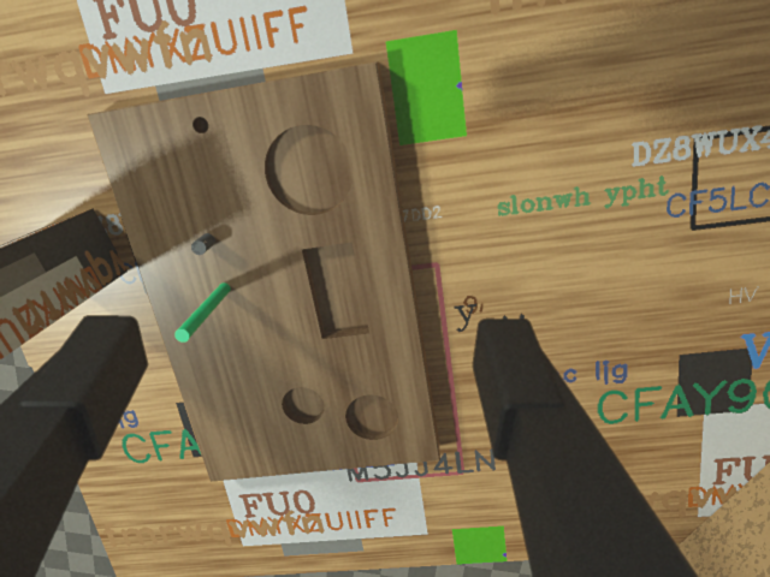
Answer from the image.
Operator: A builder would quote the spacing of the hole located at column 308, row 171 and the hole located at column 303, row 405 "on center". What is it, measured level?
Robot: approximately 88mm
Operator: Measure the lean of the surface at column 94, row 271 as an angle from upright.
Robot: approximately 0°
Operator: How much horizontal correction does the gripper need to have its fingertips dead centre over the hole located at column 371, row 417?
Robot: approximately 75mm
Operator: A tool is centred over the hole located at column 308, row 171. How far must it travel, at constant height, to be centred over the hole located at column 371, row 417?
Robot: approximately 94mm
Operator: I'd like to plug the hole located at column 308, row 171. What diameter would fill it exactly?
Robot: approximately 29mm
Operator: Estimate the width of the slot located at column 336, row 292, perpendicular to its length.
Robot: approximately 17mm
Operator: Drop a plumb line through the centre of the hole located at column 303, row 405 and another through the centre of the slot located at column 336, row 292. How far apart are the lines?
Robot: approximately 48mm
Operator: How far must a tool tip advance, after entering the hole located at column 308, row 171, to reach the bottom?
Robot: approximately 4mm
